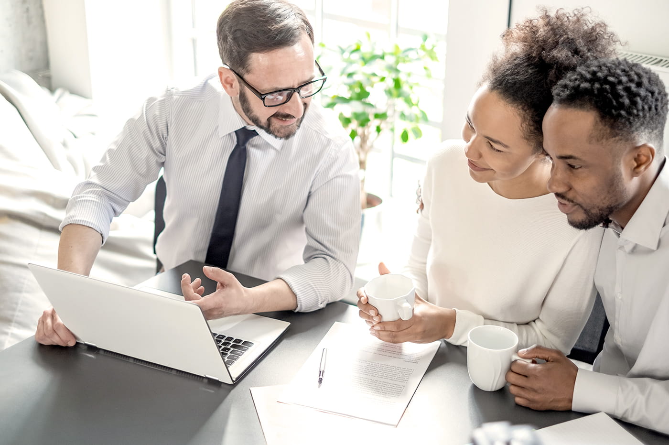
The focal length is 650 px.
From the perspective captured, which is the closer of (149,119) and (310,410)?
(310,410)

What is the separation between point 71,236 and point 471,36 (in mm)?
1302

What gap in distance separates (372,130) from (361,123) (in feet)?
0.67

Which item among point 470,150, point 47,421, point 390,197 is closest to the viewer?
point 47,421

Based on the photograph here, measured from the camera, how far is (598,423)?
106cm

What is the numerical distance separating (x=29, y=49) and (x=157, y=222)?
1.29 meters

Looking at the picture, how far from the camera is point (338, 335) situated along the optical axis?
1306 millimetres

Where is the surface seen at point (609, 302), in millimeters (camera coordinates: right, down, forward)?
(544, 158, 1286)

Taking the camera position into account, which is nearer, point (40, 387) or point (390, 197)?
point (40, 387)

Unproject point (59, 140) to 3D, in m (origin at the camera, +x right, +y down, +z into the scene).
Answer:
(-1.01, -0.30, 2.41)

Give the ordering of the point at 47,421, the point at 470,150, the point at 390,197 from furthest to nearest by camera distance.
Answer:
1. the point at 390,197
2. the point at 470,150
3. the point at 47,421

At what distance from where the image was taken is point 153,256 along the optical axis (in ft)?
8.05

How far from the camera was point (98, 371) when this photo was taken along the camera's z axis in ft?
3.92

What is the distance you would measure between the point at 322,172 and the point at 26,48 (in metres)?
1.71

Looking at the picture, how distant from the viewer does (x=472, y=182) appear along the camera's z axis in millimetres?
1501

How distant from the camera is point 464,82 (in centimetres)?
209

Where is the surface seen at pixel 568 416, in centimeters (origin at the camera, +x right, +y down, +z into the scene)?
(39, 32, 108)

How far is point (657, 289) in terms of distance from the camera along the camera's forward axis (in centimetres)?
117

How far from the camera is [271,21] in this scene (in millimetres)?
1525

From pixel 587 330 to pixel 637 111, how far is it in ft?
2.03

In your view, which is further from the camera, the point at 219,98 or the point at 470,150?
the point at 219,98

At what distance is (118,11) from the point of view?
273 centimetres

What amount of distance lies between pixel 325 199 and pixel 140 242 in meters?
1.07
